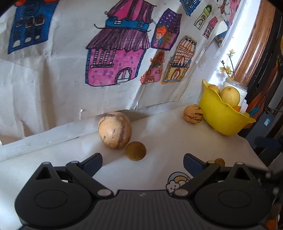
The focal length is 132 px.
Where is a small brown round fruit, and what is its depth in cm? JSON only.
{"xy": [135, 150], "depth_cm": 16.6}
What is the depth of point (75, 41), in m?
0.09
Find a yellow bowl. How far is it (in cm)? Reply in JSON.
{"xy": [219, 115], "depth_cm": 30.6}
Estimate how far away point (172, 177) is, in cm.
17.7
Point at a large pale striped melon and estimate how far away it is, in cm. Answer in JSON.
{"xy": [114, 129], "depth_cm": 15.8}
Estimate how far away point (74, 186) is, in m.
0.06
